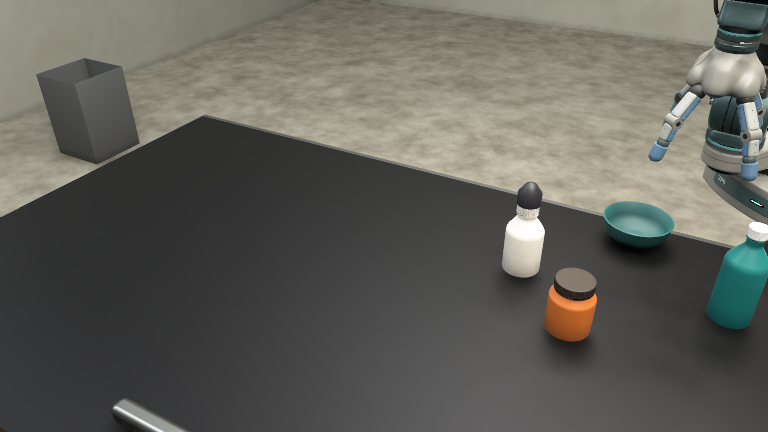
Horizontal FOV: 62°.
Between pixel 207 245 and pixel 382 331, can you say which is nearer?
pixel 382 331

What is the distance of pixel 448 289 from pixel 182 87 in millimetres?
3696

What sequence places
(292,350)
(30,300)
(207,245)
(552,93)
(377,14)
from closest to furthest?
(292,350) → (30,300) → (207,245) → (552,93) → (377,14)

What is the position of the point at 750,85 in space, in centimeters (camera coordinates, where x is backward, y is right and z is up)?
(-92.5, 53.3, 19.0)

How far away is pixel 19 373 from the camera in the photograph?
96.3 cm

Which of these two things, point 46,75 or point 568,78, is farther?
point 568,78

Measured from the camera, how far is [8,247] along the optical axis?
124.7 centimetres

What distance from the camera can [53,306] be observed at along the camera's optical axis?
3.594 feet

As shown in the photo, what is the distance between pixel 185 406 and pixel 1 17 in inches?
145.59

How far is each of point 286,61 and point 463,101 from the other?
58.84 inches

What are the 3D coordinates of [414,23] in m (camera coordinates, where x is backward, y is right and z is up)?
(-5.657, 0.272, 1.714)

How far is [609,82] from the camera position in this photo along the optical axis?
4.376 metres

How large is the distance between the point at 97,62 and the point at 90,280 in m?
2.685

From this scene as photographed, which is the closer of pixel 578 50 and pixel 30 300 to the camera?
pixel 30 300

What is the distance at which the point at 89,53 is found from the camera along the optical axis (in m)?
4.272

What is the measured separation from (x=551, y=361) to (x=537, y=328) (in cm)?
7.5

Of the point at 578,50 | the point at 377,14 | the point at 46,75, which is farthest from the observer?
the point at 377,14

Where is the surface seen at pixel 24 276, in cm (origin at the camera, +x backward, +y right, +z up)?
(-116.8, -66.1, -11.1)

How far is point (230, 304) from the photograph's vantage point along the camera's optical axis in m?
1.096

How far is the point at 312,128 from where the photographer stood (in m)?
3.764

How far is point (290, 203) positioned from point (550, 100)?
10.155ft

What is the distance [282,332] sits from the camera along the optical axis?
103.6 centimetres

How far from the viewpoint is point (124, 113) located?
345.9 centimetres
